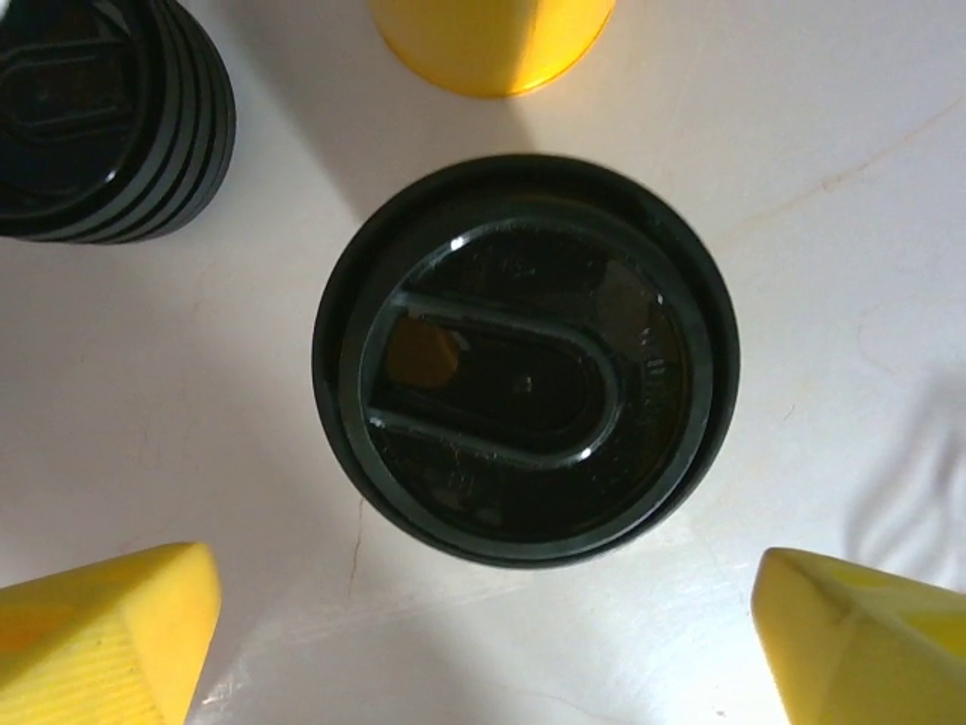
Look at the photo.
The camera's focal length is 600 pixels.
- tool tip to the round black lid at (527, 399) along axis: 3.2 centimeters
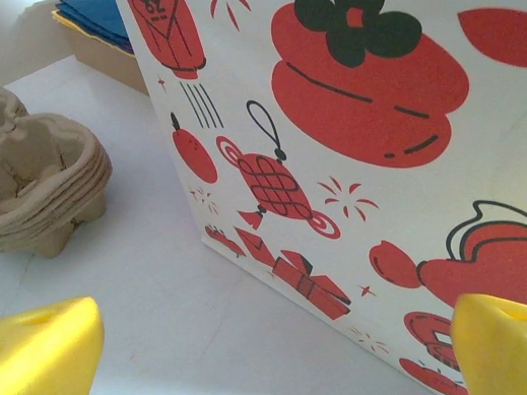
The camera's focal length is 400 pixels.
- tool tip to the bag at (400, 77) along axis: 3.9 centimeters
